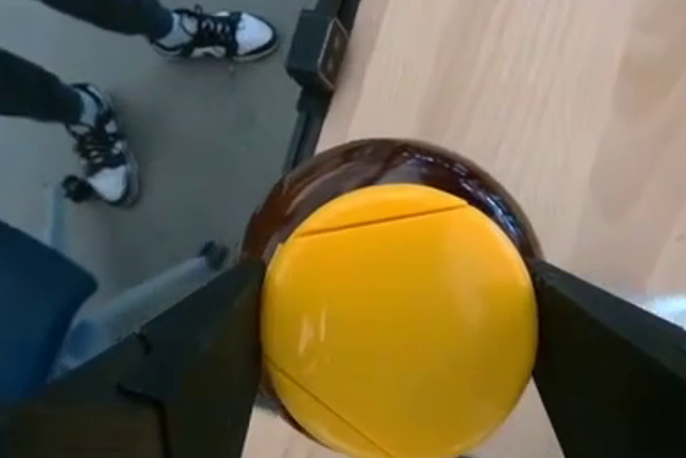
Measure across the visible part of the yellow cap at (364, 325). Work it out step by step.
Physical size ≈ 4.4 cm
Opposite edges: (262, 325), (536, 325)
Size in the image = 536 - 262 = 274 px
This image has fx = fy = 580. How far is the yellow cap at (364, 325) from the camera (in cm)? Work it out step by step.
Depth = focal length × physical size / size in the image = 580 × 4.4 / 274 = 9.3 cm
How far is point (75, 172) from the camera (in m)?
1.33
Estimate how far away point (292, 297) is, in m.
0.09
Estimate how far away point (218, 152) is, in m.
1.29
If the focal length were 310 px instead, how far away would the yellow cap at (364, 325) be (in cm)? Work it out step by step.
Depth = focal length × physical size / size in the image = 310 × 4.4 / 274 = 5.0 cm
